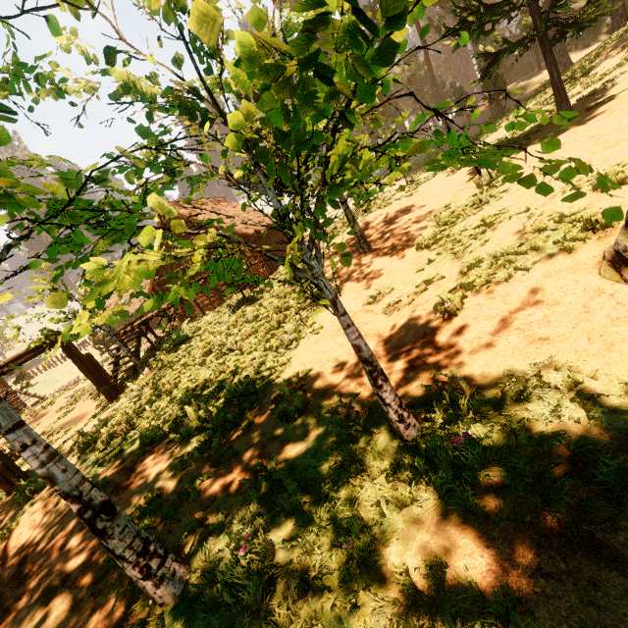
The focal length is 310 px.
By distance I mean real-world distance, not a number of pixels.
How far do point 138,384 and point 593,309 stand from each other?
12854mm

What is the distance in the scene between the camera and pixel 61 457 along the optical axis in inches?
125

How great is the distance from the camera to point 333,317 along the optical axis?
9117 millimetres

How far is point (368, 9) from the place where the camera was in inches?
1161

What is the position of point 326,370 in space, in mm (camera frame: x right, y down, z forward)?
(263, 1211, 6742)

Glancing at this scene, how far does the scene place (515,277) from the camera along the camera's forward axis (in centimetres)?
524

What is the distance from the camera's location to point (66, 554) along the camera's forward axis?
536 cm

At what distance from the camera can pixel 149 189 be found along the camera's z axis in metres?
4.31

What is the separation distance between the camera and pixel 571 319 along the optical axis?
3.93 meters

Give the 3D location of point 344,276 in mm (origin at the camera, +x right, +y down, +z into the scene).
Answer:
(1090, -1332, 11070)

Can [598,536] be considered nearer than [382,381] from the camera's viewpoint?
Yes

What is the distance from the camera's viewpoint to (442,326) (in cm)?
564

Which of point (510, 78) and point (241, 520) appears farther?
point (510, 78)

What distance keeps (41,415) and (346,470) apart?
23.4m

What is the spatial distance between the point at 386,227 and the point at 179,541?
454 inches

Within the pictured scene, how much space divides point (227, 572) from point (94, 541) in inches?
139

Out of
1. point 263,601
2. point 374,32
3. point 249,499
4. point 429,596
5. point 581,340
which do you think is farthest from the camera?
point 249,499

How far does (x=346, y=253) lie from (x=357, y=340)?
1.91 metres

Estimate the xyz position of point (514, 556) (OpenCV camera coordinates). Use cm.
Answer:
(149, 180, 233)

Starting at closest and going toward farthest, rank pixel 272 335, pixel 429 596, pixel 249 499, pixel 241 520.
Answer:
pixel 429 596, pixel 241 520, pixel 249 499, pixel 272 335

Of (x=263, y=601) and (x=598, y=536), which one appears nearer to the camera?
(x=598, y=536)

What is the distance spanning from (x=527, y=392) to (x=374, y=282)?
251 inches

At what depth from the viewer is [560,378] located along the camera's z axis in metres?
3.37
